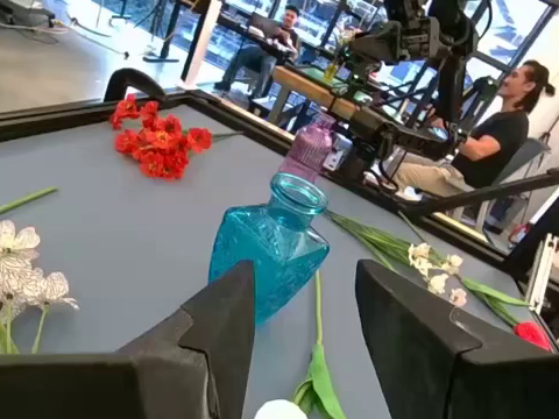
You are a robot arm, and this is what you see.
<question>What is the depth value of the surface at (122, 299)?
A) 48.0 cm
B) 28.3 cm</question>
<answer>B)</answer>
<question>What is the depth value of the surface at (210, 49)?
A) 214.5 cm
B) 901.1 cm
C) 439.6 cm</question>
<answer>C)</answer>
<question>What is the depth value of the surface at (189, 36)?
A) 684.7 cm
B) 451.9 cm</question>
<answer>B)</answer>
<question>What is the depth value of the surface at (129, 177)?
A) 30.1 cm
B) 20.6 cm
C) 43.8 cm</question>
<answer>C)</answer>
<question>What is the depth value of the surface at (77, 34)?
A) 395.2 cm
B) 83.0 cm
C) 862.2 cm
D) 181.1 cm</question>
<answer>A)</answer>
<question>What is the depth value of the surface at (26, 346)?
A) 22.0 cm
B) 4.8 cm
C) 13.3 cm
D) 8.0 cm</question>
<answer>A)</answer>
